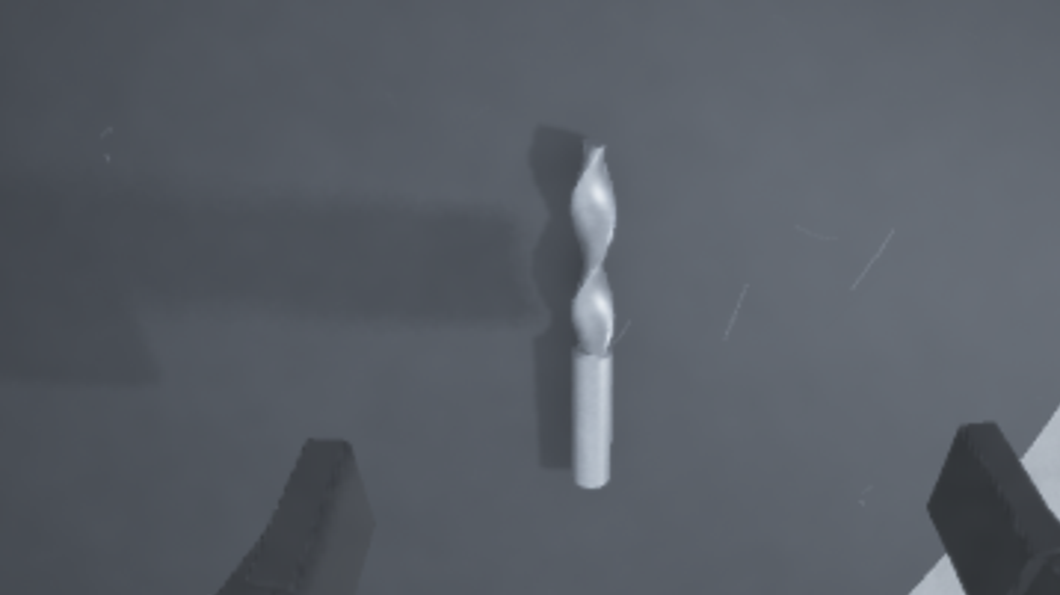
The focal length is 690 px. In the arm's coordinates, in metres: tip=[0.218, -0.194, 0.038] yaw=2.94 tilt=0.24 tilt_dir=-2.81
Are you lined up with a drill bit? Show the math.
Drill bit: at (593, 321)
Where the gripper would land: (604, 364)
Offset right in the image ≈ -0.002 m
Offset up in the image ≈ 0.009 m
Image right, in the arm's axes = (cos(yaw), sin(yaw)) = (cos(2.94), sin(2.94)) = (-0.980, 0.200)
Image up, in the arm's axes = (-sin(yaw), cos(yaw)) = (-0.200, -0.980)
Move = offset right × image right + offset up × image up = -0.002 × (-0.980, 0.200) + 0.009 × (-0.200, -0.980) = (0.000, -0.009) m
New position = tip + move = (0.218, -0.194) + (0.000, -0.009) = (0.218, -0.203) m
Distance to move = √(0.000² + (-0.009)²) = 0.009 m
Lined up (within 0.02 m)? 0.009 < 0.02, so yes
